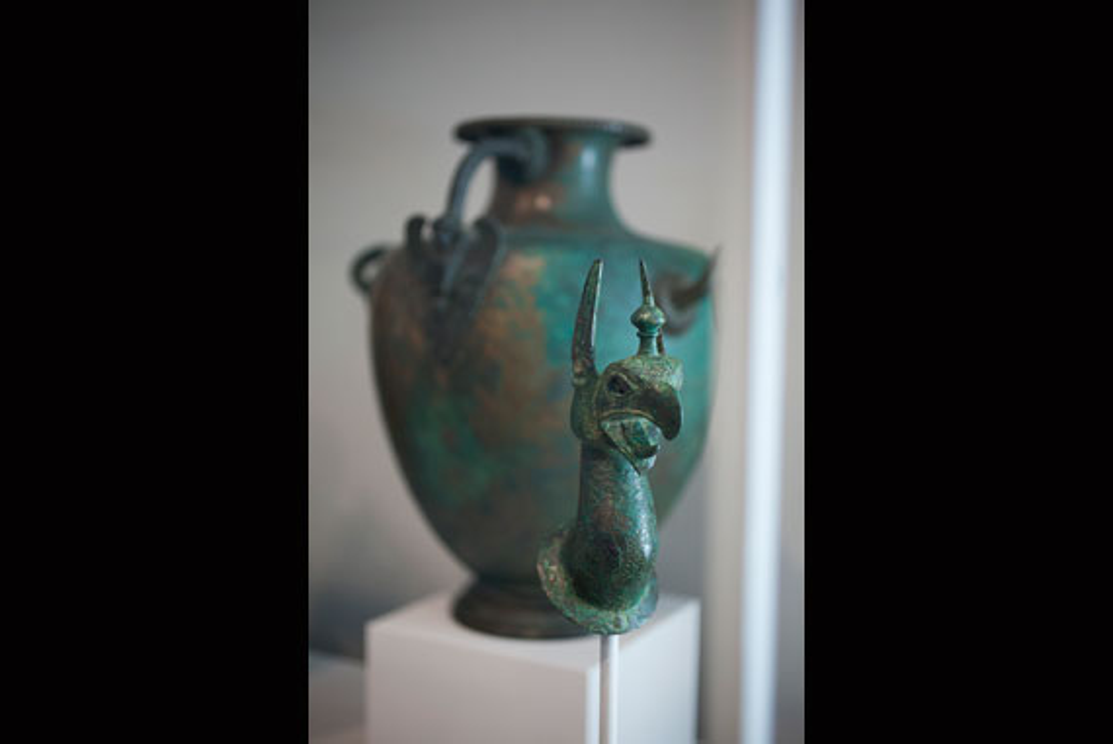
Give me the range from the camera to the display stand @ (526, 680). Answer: Measured from the camera, the display stand @ (526, 680) is 110.9 cm away.
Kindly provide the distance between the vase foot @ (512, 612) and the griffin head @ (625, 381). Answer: The vase foot @ (512, 612) and the griffin head @ (625, 381) sit about 40.8 cm from each other.
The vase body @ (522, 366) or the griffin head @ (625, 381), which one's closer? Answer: Of the griffin head @ (625, 381) and the vase body @ (522, 366), the shallower in depth is the griffin head.
